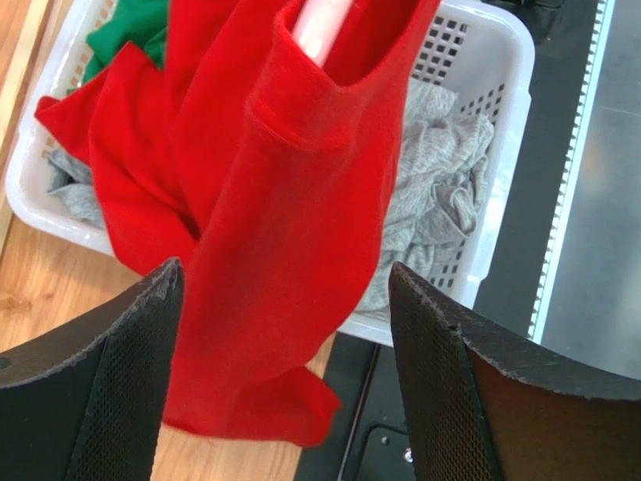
Distance from the claw tips to the white basket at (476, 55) is estimated at 33.2 centimeters.
The distance between the lens and the grey garment at (441, 183) is 35.5 centimeters.
The off-center distance of the grey garment at (441, 183) from the gripper centerline is 10.7 centimeters to the right.
